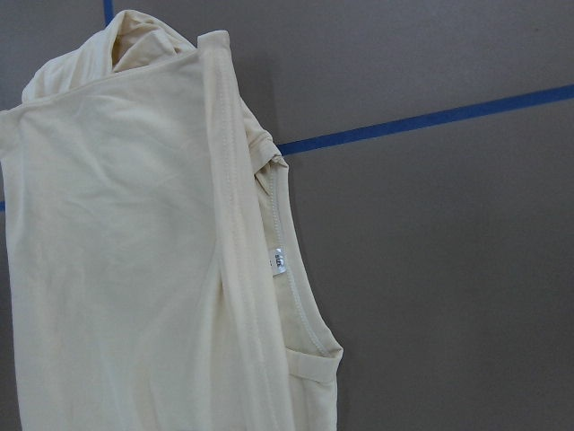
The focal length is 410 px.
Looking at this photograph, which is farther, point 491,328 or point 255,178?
point 255,178

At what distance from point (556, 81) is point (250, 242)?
25.8 centimetres

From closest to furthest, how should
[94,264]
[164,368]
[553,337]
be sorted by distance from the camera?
[553,337] < [164,368] < [94,264]

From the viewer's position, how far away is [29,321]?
382mm

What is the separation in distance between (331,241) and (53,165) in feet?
0.910

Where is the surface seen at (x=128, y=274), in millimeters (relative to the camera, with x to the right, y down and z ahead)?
(-140, 53, 364)

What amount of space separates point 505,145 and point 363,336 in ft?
0.582

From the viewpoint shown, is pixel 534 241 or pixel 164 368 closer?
pixel 534 241

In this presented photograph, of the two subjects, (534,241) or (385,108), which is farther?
(385,108)

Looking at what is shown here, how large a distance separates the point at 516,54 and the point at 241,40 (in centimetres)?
22.2

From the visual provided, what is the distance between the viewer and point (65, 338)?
14.70 inches

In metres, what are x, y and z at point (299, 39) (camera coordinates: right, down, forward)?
(0.009, -0.148, 0.352)

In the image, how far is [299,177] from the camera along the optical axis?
13.38 inches

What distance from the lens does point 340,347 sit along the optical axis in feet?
1.036

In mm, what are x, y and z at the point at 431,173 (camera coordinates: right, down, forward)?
(110, -31, 318)

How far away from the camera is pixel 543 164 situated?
0.300 meters

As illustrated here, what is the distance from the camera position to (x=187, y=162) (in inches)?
14.21

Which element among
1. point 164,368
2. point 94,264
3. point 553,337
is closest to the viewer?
point 553,337

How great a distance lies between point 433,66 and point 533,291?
18.3 cm

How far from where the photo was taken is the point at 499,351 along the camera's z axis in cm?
29.4

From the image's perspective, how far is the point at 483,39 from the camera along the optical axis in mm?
319

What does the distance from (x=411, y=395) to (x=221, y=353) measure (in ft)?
0.489

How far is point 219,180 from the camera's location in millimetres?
324
